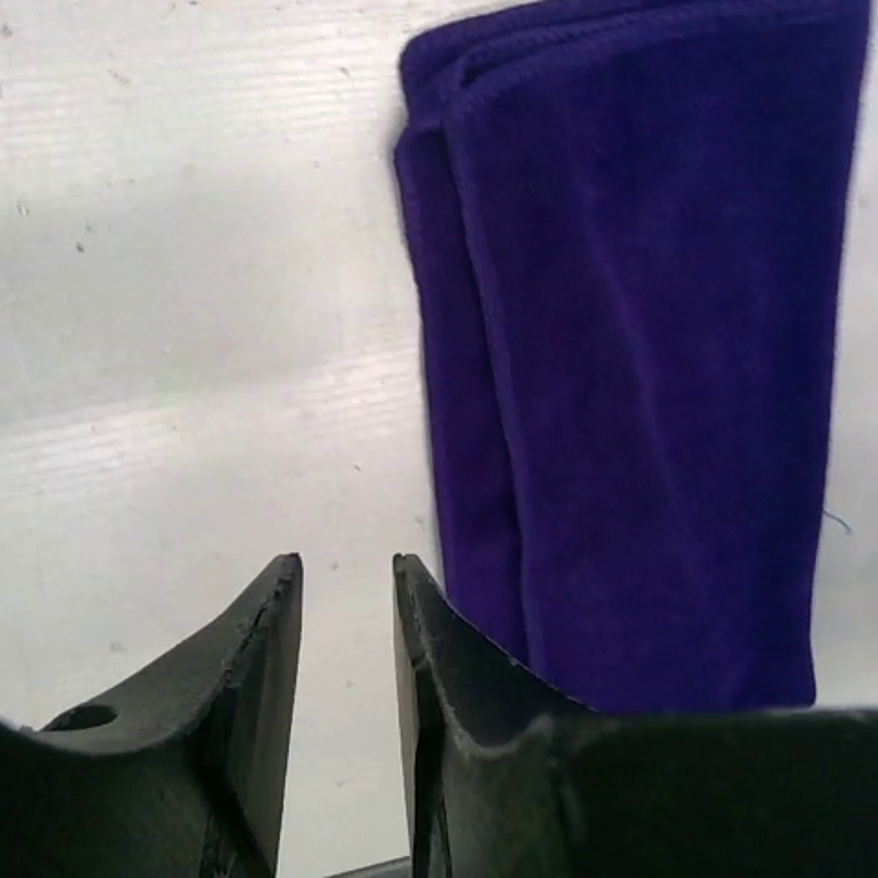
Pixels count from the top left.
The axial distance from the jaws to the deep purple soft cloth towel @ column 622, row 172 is 13.6 cm.
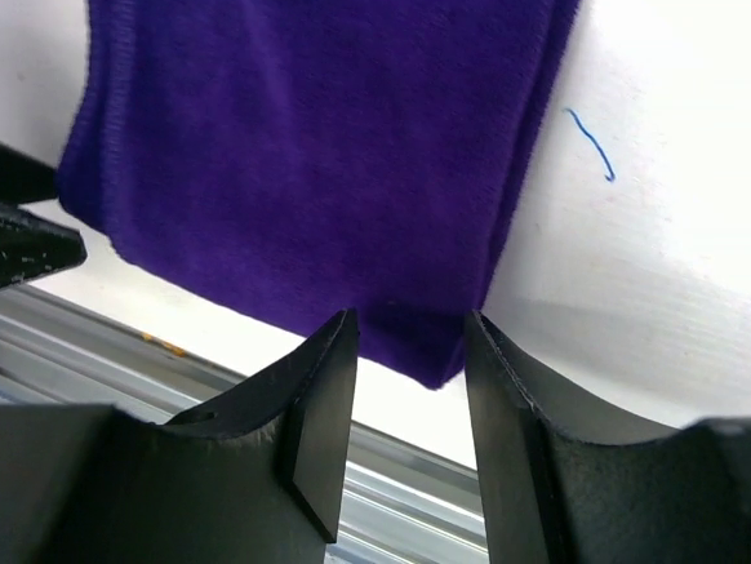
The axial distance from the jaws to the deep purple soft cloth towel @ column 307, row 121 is 4.7 cm.
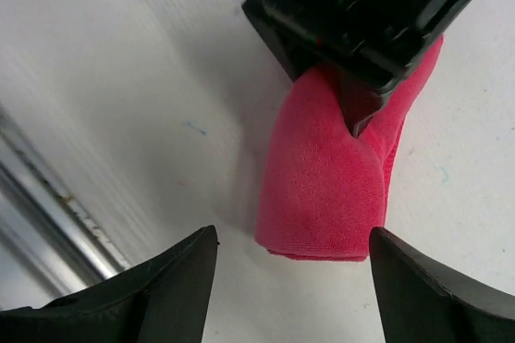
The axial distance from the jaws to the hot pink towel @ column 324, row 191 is 4.3 cm.
